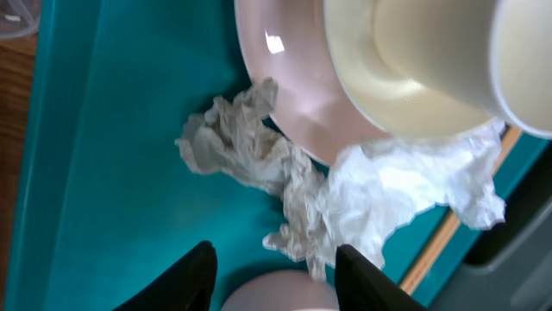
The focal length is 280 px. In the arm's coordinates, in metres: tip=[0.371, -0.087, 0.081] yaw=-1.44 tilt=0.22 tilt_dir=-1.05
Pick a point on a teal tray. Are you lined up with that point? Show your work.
Teal tray: at (139, 57)
Spot straight below the gripper: (252, 177)
Gap right in the picture ≈ -0.054 m
Gap up in the picture ≈ 0.061 m
Picture right, in the arm's axes = (cos(yaw), sin(yaw)) = (cos(-1.44), sin(-1.44)) = (0.130, -0.991)
Picture up, in the arm's axes = (-sin(yaw), cos(yaw)) = (0.991, 0.130)
Move = gap right × picture right + gap up × picture up = -0.054 × (0.130, -0.991) + 0.061 × (0.991, 0.130) = (0.053, 0.061) m
New position = tip + move = (0.371, -0.087) + (0.053, 0.061) = (0.424, -0.026) m
Length of the move = √(0.053² + 0.061²) = 0.081 m
Lined up (within 0.02 m)? 0.081 ≥ 0.02, so no
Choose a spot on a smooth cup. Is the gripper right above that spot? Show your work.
Smooth cup: at (468, 47)
Spot straight below the gripper: (252, 177)
Gap right in the picture ≈ 0.058 m
Gap up in the picture ≈ 0.067 m
Picture right, in the arm's axes = (cos(yaw), sin(yaw)) = (cos(-1.44), sin(-1.44)) = (0.130, -0.991)
Picture up, in the arm's axes = (-sin(yaw), cos(yaw)) = (0.991, 0.130)
Move = gap right × picture right + gap up × picture up = 0.058 × (0.130, -0.991) + 0.067 × (0.991, 0.130) = (0.074, -0.049) m
New position = tip + move = (0.371, -0.087) + (0.074, -0.049) = (0.445, -0.136) m
Length of the move = √(0.074² + (-0.049)²) = 0.089 m
Lined up (within 0.02 m)? 0.089 ≥ 0.02, so no
